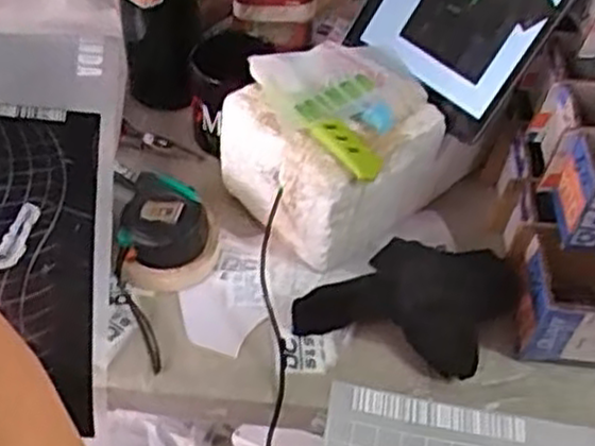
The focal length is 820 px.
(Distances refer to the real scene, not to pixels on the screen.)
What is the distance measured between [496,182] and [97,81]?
1.279 feet

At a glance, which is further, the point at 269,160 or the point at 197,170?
the point at 197,170

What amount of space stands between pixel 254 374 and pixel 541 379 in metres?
0.229

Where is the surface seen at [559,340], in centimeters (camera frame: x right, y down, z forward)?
(20.4, 9.1, 65.1)

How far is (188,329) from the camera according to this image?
2.212 ft

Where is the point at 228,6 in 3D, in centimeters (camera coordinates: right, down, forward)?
(-7.2, -22.8, 86.7)

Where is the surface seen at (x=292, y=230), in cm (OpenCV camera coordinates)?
(-0.4, 0.7, 71.2)

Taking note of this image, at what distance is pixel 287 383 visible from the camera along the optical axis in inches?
25.49

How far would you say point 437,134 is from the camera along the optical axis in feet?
2.310

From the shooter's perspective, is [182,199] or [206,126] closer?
[182,199]

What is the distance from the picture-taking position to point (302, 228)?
2.299 ft

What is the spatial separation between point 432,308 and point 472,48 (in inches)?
8.60

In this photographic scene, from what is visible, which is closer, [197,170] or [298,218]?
[298,218]

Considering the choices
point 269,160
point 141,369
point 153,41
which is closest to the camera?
point 141,369

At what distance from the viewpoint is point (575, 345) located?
2.145 ft

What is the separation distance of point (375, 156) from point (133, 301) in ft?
0.766

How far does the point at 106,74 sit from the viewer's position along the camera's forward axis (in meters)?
0.791

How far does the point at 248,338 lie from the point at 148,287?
0.324 feet

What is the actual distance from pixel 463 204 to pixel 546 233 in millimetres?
109

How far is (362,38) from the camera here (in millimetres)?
745

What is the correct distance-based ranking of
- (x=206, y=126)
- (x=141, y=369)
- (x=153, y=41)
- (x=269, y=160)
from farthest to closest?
(x=153, y=41) → (x=206, y=126) → (x=269, y=160) → (x=141, y=369)

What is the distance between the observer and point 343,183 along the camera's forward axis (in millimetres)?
653

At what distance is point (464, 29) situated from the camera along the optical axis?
0.692 metres
